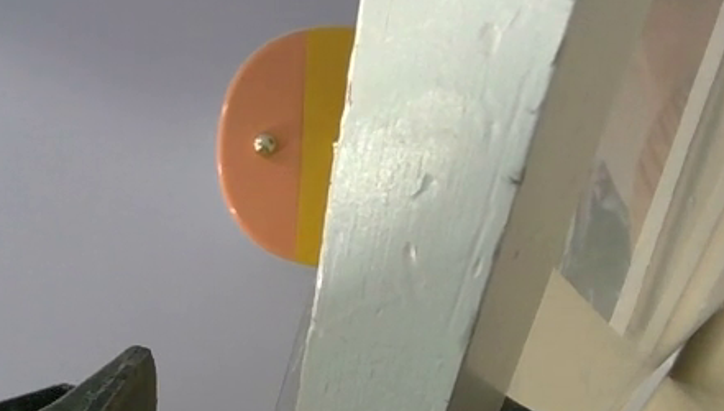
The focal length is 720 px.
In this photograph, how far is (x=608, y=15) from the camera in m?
0.08

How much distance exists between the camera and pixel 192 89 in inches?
32.07

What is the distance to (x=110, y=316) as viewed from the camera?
78.8 centimetres

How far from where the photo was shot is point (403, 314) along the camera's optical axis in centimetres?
8.4

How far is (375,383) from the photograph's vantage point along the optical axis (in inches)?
3.42

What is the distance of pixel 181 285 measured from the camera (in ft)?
2.65

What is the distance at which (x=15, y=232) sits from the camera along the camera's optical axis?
30.20 inches

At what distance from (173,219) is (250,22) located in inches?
9.49

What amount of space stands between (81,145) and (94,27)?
0.13 metres

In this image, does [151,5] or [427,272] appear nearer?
[427,272]

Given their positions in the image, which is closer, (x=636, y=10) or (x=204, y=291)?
(x=636, y=10)

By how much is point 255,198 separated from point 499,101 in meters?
0.61

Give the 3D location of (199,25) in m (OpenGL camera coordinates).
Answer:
(-0.186, 0.202, -0.818)

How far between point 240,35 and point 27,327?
413 mm

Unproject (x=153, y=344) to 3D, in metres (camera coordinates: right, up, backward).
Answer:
(-0.243, -0.161, -0.798)

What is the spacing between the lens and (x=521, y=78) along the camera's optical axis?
74 mm

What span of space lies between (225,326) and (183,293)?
0.207 feet

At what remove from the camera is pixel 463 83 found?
0.08 metres

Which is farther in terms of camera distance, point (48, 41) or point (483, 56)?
point (48, 41)

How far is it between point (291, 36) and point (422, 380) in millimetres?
629

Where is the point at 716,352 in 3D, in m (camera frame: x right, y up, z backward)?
(0.184, -0.077, -0.383)
